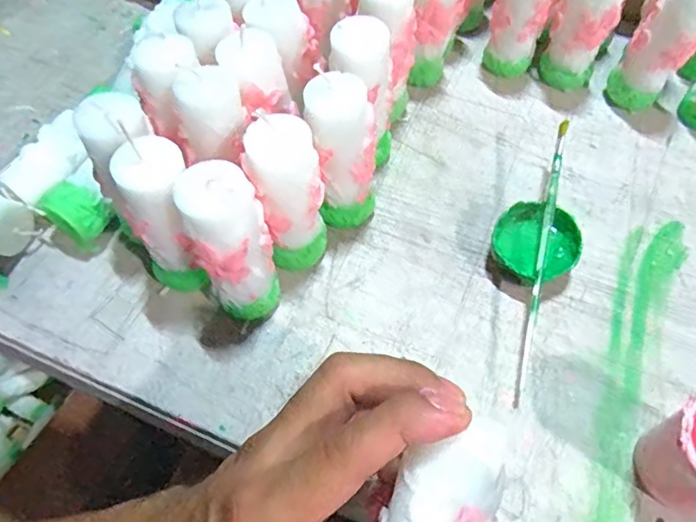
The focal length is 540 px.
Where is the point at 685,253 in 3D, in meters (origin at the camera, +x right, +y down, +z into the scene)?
(0.230, -0.005, 0.370)

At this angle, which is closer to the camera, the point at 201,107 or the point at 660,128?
the point at 201,107

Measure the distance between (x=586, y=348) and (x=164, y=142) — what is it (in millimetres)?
275

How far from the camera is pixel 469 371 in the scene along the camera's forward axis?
0.328 meters

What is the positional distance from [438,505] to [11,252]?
33.3 cm

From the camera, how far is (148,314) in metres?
0.353

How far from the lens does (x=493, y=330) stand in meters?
0.341

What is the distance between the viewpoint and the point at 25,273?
369 millimetres

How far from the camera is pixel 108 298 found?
1.177 feet

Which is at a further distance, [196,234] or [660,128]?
[660,128]

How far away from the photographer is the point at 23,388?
104.9cm

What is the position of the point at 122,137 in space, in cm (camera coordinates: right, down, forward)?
(-11.8, -6.5, 28.4)

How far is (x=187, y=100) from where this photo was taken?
0.312 meters

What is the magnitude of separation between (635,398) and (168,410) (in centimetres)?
27.5

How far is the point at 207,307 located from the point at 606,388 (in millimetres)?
252

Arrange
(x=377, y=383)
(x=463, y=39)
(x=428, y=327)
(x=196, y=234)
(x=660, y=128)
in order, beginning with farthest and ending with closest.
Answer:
1. (x=463, y=39)
2. (x=660, y=128)
3. (x=428, y=327)
4. (x=196, y=234)
5. (x=377, y=383)

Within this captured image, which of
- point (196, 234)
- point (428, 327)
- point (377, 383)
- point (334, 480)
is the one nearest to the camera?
point (334, 480)

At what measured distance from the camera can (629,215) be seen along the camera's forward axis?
0.386m

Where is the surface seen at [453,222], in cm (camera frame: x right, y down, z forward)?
(7.5, -2.7, 38.7)

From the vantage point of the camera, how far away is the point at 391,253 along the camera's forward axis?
0.374 m

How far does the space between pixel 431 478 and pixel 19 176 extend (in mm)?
329

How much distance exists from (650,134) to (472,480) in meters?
0.356

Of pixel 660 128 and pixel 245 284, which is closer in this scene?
pixel 245 284
